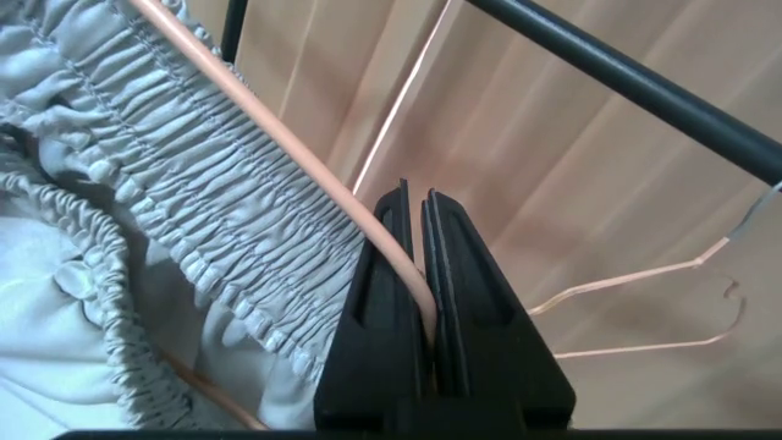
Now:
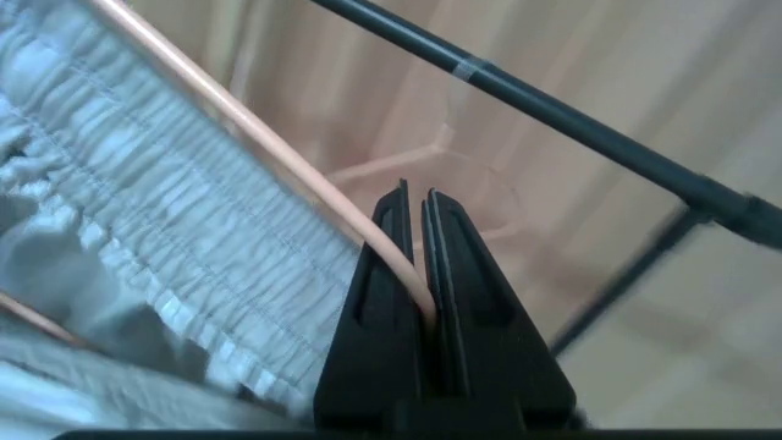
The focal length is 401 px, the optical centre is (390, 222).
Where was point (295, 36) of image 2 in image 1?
[482, 82]
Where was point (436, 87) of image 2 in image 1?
[646, 160]
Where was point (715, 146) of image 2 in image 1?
out of view
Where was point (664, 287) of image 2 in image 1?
out of view
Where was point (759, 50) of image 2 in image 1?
out of view
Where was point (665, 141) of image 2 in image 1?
out of view
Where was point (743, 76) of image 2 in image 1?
out of view
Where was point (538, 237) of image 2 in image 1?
[737, 353]
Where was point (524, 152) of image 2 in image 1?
[750, 252]
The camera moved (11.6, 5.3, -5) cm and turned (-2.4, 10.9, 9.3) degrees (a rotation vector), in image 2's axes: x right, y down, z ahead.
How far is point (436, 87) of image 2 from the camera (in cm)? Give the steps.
In image 1: (646, 160)
Lens distortion: small
With the camera's turn undone = (646, 160) rotated by (2.4, -10.9, -9.3) degrees = (538, 118)
Shift in x = 538 - 436 = 102 px
Pixels from centre = 538 - 390 = 148 px
Depth = (focal length * move right - pixels from centre * move ahead) / shift = (401 * 11.6 - 148 * (-5)) / 102 = (4651.6 - (-740)) / 102 = 5391.6 / 102 = 52.9 cm
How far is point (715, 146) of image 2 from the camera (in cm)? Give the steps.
In image 1: out of view, so can't triangulate
Depth: about 48.1 cm
